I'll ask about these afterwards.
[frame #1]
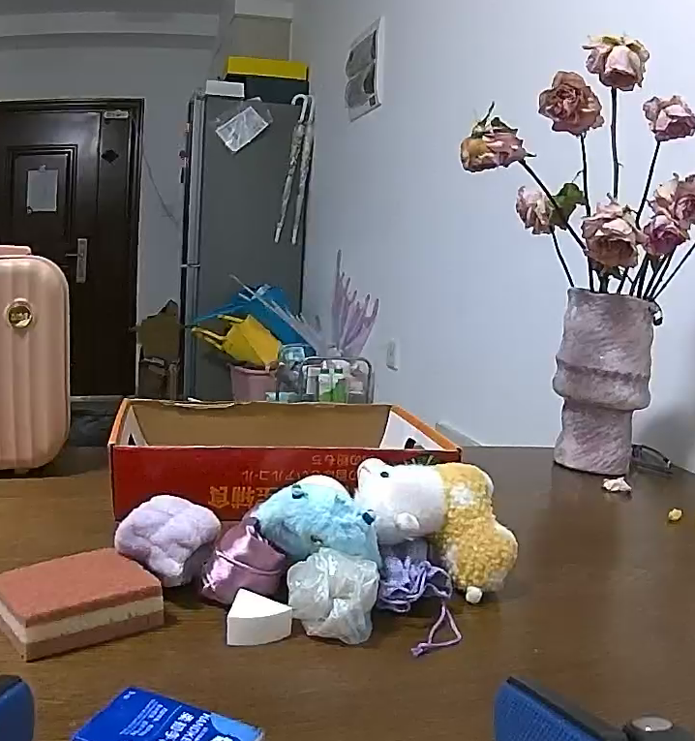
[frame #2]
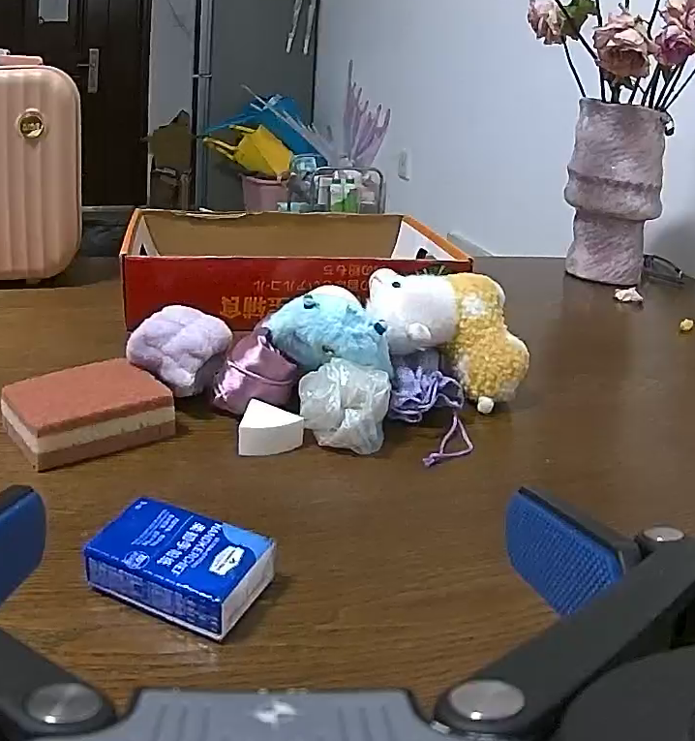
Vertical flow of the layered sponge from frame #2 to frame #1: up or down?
Down
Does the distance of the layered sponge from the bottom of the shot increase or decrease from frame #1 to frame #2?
Increase
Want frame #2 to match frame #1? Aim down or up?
Up
